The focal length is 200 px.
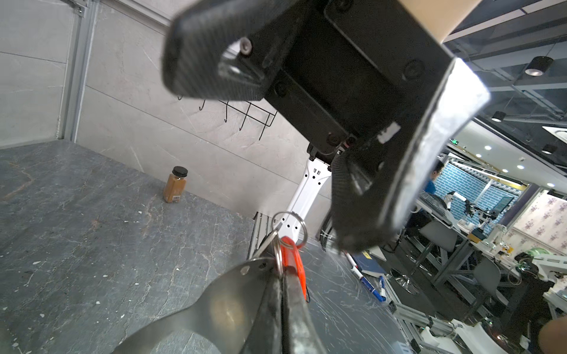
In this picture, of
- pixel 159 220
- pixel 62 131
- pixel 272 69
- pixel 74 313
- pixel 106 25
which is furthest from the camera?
pixel 62 131

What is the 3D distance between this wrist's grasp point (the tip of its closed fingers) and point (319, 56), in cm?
10.5

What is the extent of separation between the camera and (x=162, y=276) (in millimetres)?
423

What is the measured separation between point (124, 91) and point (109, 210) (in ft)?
1.36

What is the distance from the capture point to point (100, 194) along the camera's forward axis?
538mm

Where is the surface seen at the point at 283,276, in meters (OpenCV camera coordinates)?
(0.000, 0.044, 0.085)

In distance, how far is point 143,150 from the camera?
0.75 metres

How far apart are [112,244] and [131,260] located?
0.06 metres

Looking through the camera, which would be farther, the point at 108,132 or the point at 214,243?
the point at 108,132

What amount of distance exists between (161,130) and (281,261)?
2.626 feet

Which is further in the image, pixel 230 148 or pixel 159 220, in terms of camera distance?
pixel 230 148

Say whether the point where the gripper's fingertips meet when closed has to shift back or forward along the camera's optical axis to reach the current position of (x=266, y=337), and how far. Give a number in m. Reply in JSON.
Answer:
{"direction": "back", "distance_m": 0.035}

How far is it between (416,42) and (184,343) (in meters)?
0.48

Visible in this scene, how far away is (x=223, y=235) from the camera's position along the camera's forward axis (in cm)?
61.6

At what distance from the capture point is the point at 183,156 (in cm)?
76.2

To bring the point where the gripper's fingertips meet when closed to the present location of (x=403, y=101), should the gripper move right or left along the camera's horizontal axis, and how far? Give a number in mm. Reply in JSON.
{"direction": "right", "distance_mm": 54}

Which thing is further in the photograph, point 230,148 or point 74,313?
point 230,148

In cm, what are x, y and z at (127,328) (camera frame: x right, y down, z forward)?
(-25.6, 24.7, 32.7)

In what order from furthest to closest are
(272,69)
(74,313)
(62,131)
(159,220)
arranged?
(62,131), (159,220), (74,313), (272,69)

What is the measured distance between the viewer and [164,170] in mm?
775

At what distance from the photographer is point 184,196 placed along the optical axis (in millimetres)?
697

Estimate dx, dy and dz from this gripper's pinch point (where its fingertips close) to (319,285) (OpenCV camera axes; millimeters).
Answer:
(111, 289, 517)

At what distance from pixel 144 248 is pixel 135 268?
0.176 feet

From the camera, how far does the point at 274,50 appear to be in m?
0.09

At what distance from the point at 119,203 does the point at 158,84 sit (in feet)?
1.28

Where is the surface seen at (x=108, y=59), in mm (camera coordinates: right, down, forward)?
(-585, -340, 662)

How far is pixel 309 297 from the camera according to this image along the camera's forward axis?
556 mm
